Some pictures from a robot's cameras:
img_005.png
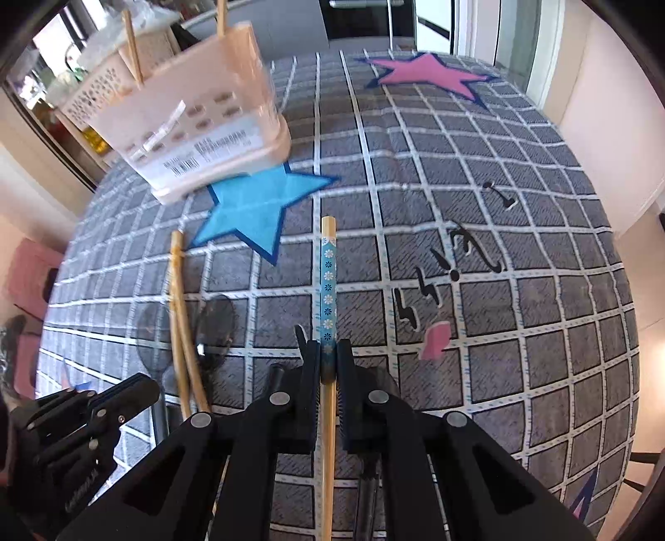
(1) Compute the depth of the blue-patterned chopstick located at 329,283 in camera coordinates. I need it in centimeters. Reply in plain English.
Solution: The camera is separated from the blue-patterned chopstick located at 329,283 by 12.4 centimeters.
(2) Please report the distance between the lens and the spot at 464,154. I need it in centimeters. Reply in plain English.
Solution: The camera's distance to the spot at 464,154 comes out to 18.3 centimeters.
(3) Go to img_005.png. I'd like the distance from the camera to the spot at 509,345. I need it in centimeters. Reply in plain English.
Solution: Seen from the camera, the spot at 509,345 lies at a depth of 12.2 centimeters.
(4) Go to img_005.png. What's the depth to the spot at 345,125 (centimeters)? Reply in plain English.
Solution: The image puts the spot at 345,125 at a depth of 22.1 centimeters.
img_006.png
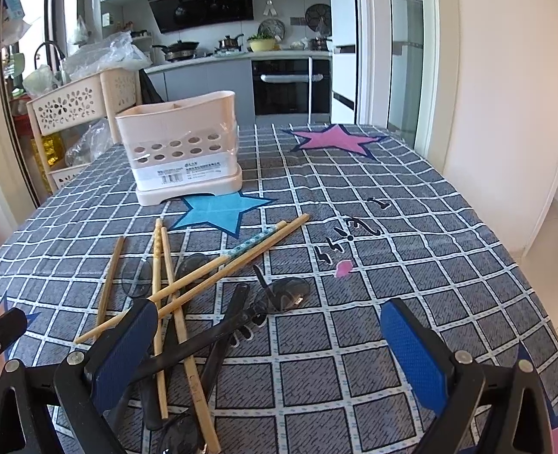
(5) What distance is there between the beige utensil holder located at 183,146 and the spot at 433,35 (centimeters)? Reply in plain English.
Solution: distance from the beige utensil holder located at 183,146 to the spot at 433,35 is roughly 63.5 centimeters
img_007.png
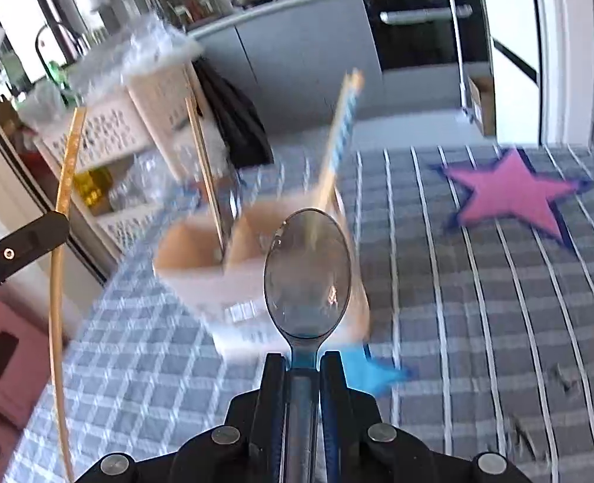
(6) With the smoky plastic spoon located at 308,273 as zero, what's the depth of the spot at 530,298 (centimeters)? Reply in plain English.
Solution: The spot at 530,298 is farther from the camera than the smoky plastic spoon located at 308,273 by 15.9 centimeters.
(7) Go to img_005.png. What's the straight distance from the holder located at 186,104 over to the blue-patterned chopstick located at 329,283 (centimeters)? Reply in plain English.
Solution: Straight-line distance, the holder located at 186,104 to the blue-patterned chopstick located at 329,283: 17.0 centimeters.
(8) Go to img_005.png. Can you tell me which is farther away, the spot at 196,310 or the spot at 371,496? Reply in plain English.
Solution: Between the spot at 196,310 and the spot at 371,496, the more distant from the lens is the spot at 196,310.
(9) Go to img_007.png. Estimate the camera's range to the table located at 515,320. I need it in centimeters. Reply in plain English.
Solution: The distance between the lens and the table located at 515,320 is 28.3 centimeters.
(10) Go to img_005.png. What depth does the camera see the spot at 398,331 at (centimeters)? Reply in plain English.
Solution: The depth at the spot at 398,331 is 14.1 centimeters.
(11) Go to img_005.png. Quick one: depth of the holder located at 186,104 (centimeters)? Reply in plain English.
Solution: The distance between the lens and the holder located at 186,104 is 13.4 centimeters.
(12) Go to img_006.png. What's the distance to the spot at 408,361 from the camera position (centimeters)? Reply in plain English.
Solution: From where the picture was taken, the spot at 408,361 is about 7.8 centimeters away.
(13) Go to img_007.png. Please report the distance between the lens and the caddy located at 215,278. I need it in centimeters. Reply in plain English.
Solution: From where the picture was taken, the caddy located at 215,278 is about 26.7 centimeters away.
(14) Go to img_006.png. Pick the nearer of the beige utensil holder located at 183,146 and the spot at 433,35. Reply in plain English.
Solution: Of the beige utensil holder located at 183,146 and the spot at 433,35, the one in front from the camera's view is the beige utensil holder located at 183,146.
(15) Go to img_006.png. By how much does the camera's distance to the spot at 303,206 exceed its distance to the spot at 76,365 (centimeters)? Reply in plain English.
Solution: From the viewpoint, the spot at 303,206 is farther than the spot at 76,365 by approximately 26.7 centimeters.
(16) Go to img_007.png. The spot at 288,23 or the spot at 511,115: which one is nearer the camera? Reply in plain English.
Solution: Of the spot at 288,23 and the spot at 511,115, the camera is closer to the spot at 511,115.
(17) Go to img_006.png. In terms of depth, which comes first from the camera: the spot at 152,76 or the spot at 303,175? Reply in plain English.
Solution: For the spot at 152,76 versus the spot at 303,175, closer to the camera is the spot at 303,175.
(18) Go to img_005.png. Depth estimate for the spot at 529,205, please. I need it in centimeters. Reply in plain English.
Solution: The estimated depth of the spot at 529,205 from the camera is 15.2 centimeters.
